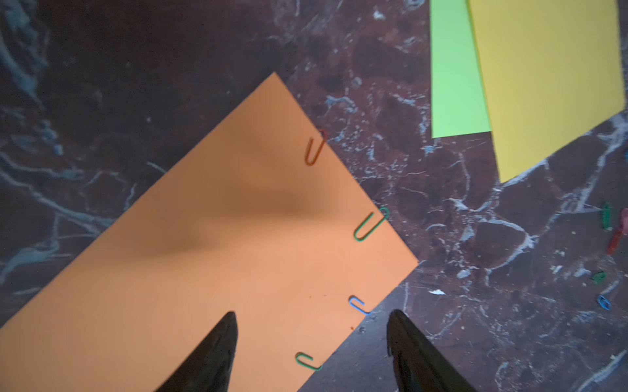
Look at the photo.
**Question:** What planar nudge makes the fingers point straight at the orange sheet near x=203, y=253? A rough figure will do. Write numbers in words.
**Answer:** Six centimetres to the left and zero centimetres up

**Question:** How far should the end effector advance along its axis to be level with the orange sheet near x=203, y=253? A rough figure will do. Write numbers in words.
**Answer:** Three centimetres

